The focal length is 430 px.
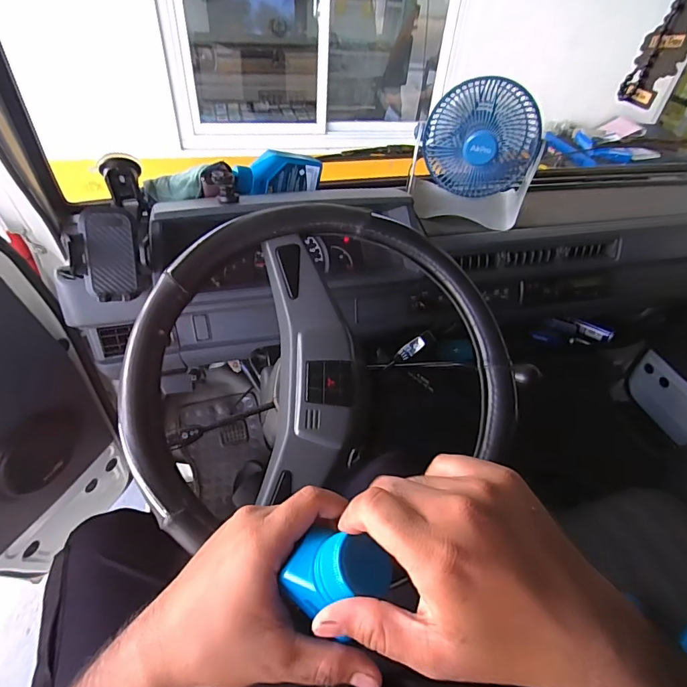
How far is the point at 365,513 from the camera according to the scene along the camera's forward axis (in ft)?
0.699

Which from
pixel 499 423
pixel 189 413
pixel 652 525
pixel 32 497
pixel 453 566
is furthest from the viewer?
pixel 189 413

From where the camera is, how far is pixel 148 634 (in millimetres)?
244

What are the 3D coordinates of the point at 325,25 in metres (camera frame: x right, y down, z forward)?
(-0.102, -1.766, 2.390)

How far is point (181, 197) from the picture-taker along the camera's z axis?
2.186ft

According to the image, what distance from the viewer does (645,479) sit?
3.987 ft

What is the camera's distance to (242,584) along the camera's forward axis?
23.7cm

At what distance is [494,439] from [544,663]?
263 millimetres

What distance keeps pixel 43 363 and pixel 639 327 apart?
132.5 centimetres

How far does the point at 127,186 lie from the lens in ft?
2.189

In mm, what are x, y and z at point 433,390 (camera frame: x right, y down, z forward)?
(170, 88, 813)

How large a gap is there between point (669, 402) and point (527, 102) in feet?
3.737

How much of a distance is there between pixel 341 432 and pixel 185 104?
2615 millimetres

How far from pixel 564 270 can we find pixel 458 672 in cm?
69.1

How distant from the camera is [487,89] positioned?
682mm

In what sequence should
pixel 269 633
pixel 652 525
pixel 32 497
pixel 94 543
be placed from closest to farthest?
pixel 269 633 → pixel 94 543 → pixel 652 525 → pixel 32 497

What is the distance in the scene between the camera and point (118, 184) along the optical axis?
660mm

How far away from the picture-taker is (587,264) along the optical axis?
2.431 ft

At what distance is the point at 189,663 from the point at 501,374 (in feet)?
1.224

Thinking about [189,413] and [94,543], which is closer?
[94,543]

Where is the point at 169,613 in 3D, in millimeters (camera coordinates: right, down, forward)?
(-100, 155, 247)

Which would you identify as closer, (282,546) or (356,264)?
(282,546)
